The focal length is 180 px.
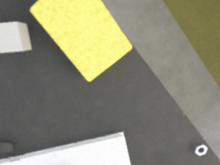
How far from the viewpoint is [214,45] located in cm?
76.1

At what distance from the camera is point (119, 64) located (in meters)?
0.245

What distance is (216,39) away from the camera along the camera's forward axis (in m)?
0.712

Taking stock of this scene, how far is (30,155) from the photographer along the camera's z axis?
0.259 m

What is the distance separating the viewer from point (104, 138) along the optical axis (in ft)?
0.862

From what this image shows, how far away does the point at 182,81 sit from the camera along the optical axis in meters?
0.976
